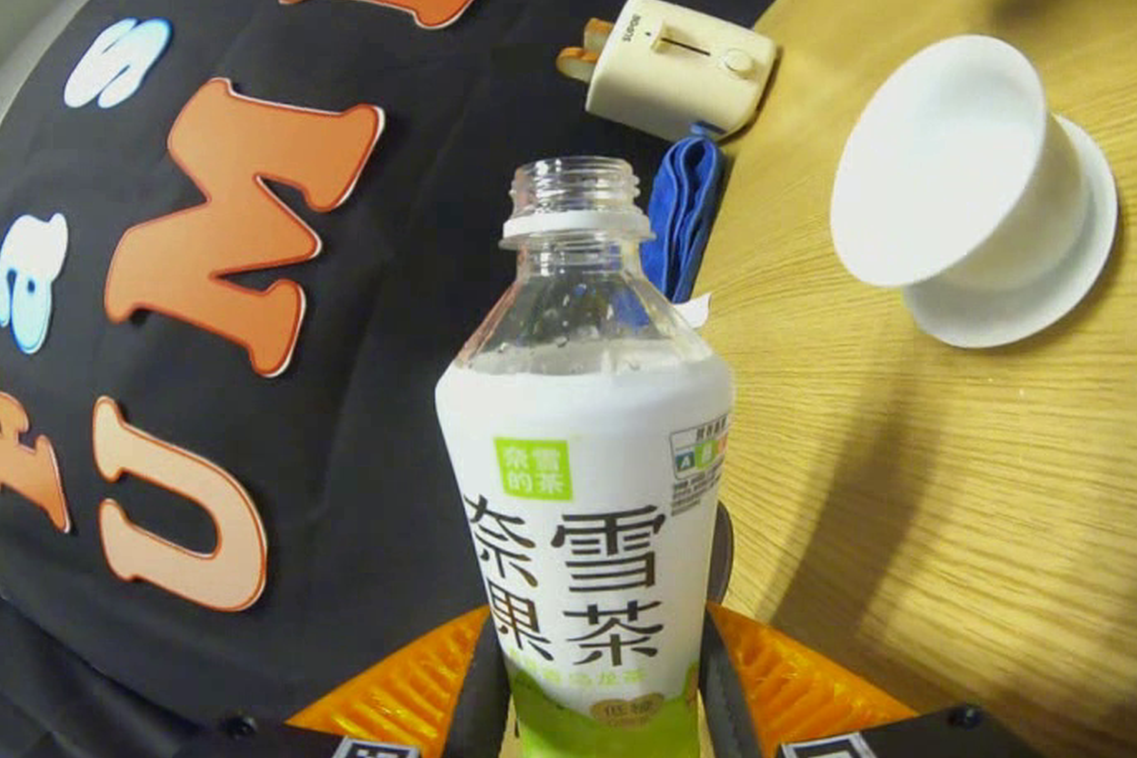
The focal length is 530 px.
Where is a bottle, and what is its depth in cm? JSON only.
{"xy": [585, 393], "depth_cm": 8.2}
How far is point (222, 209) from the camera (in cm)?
45.3
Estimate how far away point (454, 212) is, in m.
0.533
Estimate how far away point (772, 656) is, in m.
0.106
